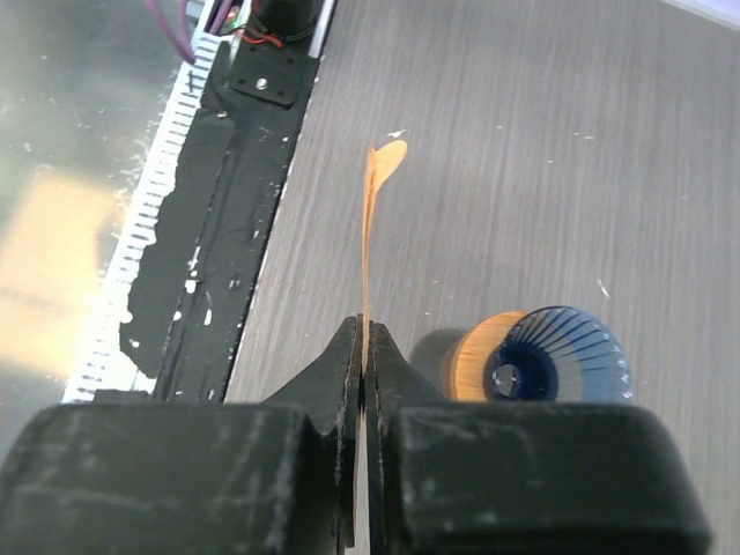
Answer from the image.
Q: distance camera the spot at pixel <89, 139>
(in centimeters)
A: 42.6 centimeters.
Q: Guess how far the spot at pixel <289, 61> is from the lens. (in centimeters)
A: 47.9 centimeters.
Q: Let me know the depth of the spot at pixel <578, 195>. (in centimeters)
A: 52.9 centimeters.
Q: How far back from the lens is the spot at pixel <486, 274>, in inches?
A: 19.2 inches.
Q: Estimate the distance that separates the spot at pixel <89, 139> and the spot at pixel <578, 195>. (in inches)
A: 20.6 inches.
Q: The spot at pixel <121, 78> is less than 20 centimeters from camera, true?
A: No.
